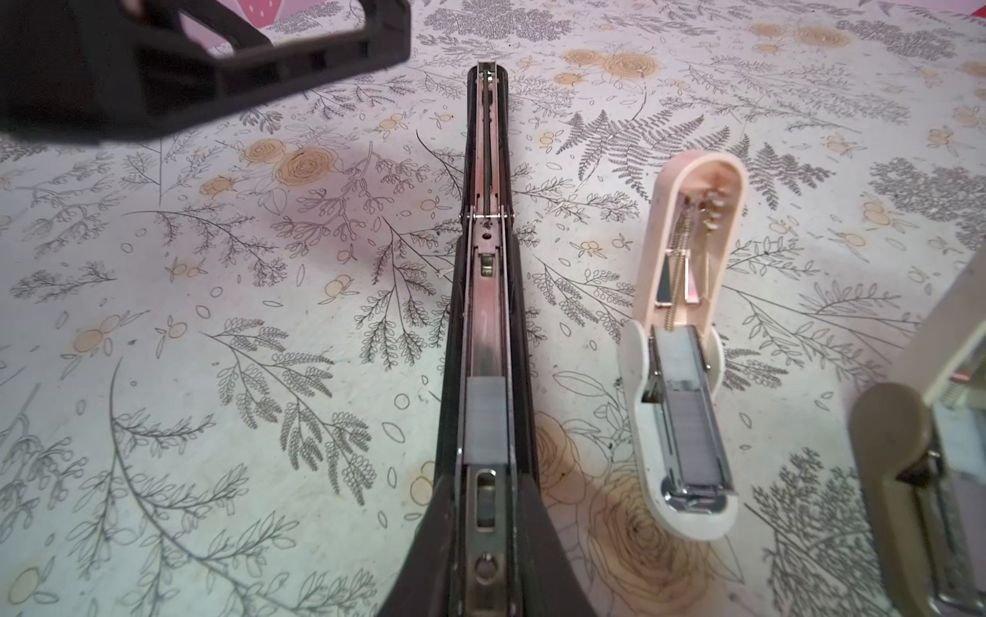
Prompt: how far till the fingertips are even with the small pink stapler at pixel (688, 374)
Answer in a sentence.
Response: The along-axis distance from the fingertips to the small pink stapler at pixel (688, 374) works out to 32 millimeters.

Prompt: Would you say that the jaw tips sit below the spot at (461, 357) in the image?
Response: Yes.

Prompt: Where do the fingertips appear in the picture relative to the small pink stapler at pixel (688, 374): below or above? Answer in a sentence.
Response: In the picture, the fingertips are below the small pink stapler at pixel (688, 374).

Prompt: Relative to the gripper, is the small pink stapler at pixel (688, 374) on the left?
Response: no

